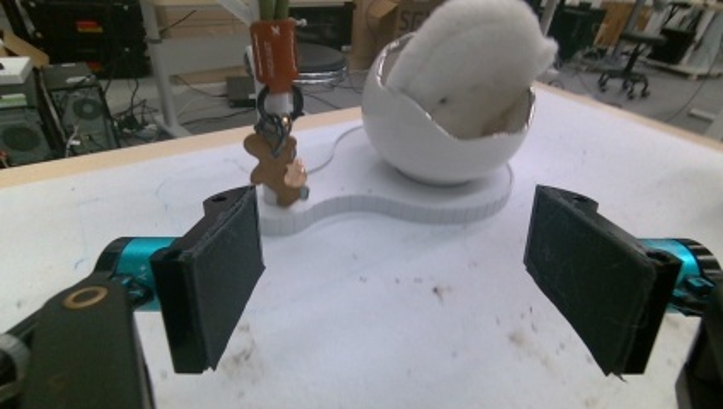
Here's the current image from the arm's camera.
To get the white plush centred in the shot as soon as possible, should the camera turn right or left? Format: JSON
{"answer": "right"}
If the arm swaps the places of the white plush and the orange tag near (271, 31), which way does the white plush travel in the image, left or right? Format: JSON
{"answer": "left"}
